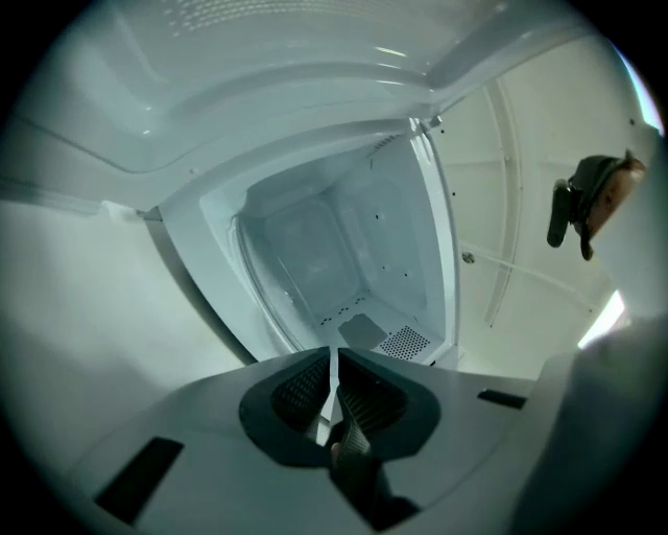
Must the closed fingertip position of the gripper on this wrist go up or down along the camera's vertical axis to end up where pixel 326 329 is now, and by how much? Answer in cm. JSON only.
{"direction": "down", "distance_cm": 8.4}

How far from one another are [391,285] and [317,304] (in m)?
0.18

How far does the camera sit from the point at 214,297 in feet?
0.28

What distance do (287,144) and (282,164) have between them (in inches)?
0.69

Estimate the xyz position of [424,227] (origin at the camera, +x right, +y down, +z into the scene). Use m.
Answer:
(0.097, -0.045, 0.153)

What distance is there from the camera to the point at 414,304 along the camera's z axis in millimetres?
253

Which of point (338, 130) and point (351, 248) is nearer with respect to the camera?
point (338, 130)

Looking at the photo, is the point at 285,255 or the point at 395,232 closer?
the point at 395,232

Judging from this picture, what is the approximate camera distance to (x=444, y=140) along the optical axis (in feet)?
5.68

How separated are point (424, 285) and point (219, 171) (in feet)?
0.81

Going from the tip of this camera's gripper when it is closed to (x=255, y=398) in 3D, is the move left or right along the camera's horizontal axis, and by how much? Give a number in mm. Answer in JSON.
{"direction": "left", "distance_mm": 40}

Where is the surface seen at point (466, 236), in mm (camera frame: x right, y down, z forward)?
(2203, -541, 2157)

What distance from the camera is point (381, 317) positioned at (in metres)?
0.31

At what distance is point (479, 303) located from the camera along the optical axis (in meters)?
2.12

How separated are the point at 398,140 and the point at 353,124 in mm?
61

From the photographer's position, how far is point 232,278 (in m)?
0.09

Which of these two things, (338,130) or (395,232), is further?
(395,232)

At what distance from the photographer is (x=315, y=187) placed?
0.29 meters

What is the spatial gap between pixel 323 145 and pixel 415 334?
0.28 meters

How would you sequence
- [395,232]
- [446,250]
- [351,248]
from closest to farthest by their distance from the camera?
[446,250]
[395,232]
[351,248]

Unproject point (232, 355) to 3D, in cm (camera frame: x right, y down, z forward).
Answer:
(-8.3, 7.0, 10.5)

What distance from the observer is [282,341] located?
10.4 centimetres

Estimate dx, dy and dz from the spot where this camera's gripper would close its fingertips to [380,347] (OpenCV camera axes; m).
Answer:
(0.071, 0.082, 0.138)

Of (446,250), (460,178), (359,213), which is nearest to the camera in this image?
(446,250)

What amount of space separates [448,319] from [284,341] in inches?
8.24

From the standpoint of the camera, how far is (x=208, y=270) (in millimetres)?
80

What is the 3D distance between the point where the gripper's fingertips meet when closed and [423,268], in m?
0.14
